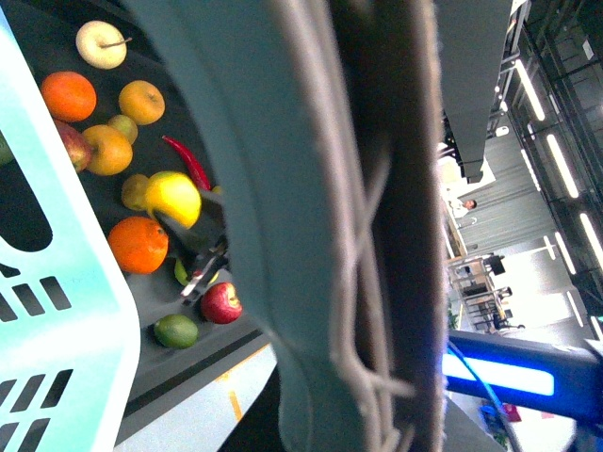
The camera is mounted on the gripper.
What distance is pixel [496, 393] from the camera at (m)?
The depth is 0.302 m.
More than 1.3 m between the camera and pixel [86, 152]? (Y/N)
N
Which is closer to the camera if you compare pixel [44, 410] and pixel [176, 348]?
That would be pixel [44, 410].
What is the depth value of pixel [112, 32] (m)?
That's 0.662 m.
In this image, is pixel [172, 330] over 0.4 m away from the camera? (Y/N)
Y
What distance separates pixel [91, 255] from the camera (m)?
It's about 0.197 m away.
